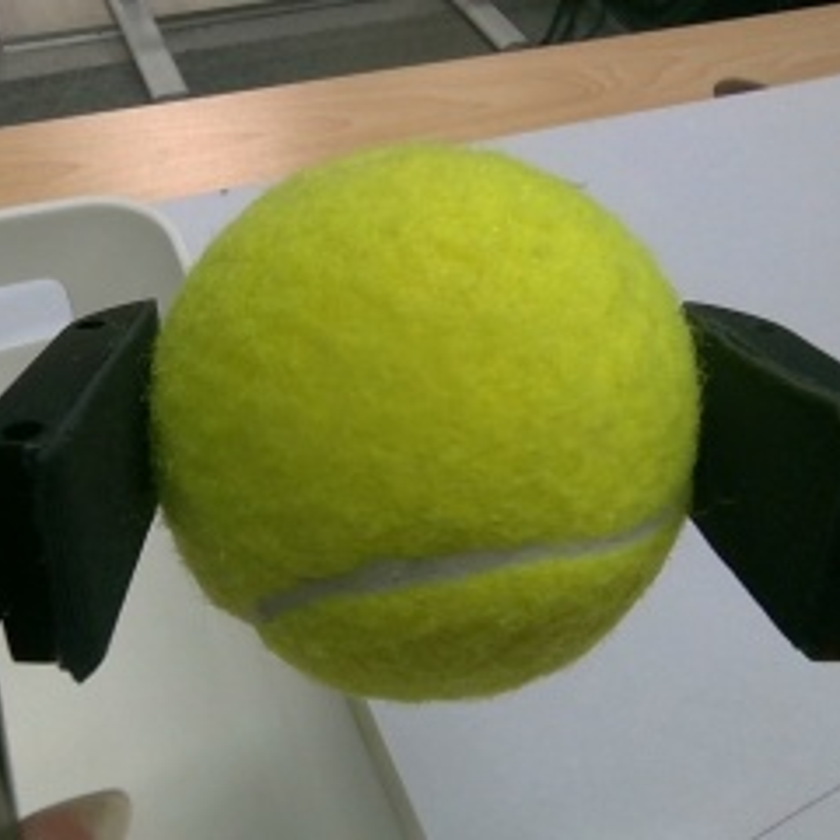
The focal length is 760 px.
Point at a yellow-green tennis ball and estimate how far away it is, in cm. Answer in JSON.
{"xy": [425, 379], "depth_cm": 7.6}
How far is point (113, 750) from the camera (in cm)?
20.3
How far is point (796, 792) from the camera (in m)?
0.216
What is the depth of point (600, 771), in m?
0.214
